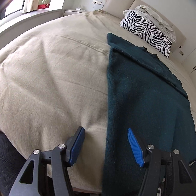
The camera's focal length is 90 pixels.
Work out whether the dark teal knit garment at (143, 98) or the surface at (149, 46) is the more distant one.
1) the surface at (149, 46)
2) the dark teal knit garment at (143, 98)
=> 1) the surface at (149, 46)
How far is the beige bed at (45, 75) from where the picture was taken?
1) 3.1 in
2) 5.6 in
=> 2) 5.6 in
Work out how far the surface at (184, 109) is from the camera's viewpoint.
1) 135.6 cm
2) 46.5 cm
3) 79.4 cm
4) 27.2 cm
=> 4) 27.2 cm
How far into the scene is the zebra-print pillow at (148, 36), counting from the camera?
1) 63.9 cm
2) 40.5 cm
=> 1) 63.9 cm
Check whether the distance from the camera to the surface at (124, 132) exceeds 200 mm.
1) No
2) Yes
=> 1) No
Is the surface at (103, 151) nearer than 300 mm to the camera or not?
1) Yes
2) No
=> 1) Yes
